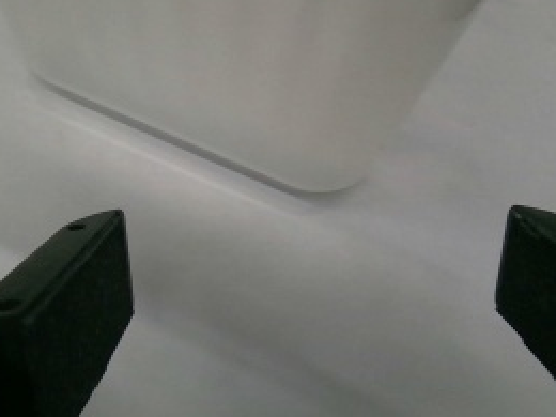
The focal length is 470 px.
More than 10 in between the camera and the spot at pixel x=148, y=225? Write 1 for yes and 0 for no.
0
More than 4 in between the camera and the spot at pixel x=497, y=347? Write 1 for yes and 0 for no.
1
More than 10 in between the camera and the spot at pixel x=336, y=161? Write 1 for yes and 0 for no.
0
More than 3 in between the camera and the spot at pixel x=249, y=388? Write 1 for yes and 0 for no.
1
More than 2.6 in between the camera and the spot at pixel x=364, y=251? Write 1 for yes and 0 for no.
1
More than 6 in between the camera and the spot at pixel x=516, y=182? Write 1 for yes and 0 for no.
1
